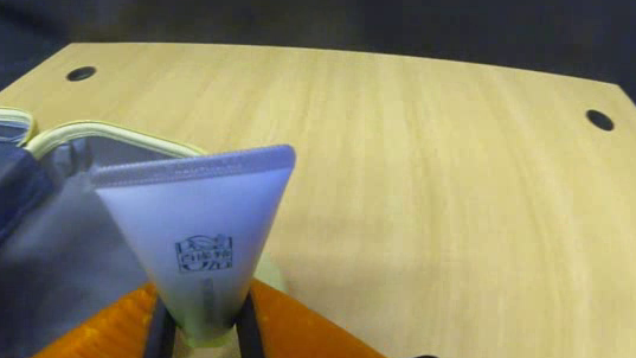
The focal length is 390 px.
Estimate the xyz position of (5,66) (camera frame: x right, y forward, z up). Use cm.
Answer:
(-65.3, 57.1, 25.7)

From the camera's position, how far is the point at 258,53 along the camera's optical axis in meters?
0.564

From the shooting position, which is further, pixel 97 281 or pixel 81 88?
pixel 81 88

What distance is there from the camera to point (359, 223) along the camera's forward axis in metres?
0.344

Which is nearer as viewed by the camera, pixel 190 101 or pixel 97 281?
pixel 97 281

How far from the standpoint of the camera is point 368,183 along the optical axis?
14.99 inches

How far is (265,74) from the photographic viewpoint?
52.0 centimetres

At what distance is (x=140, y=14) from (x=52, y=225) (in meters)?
0.453

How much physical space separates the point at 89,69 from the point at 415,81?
0.523 m

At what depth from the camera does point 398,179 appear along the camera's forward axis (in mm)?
385

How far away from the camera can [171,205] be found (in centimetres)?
7.4

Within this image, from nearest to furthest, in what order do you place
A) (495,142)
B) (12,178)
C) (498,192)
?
(12,178)
(498,192)
(495,142)

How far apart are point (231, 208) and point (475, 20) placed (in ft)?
1.774

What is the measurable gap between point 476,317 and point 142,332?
0.267m

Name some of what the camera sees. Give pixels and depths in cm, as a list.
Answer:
- pale tube (200, 230): 8.0 cm

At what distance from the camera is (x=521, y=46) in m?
0.500

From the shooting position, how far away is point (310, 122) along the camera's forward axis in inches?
17.59

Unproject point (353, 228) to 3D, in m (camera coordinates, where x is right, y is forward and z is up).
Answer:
(0.033, 0.340, -0.050)
